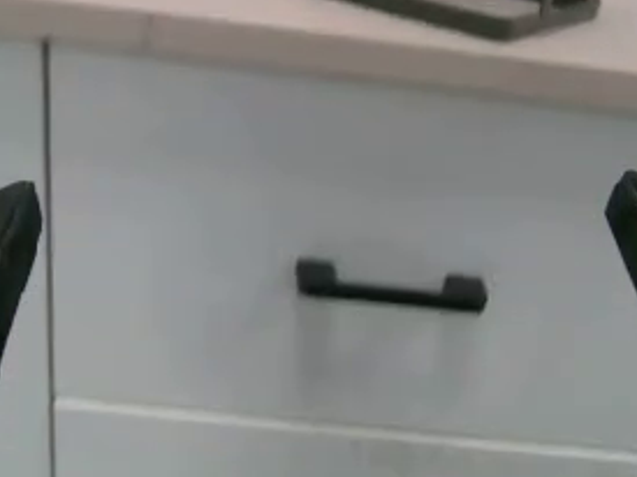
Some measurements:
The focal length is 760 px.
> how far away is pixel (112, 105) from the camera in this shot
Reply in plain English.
326mm or so.
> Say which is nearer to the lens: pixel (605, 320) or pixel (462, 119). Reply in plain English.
Pixel (462, 119) is closer to the camera.
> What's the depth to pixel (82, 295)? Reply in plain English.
About 368mm.
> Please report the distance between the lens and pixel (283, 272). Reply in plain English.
Depth: 373mm.
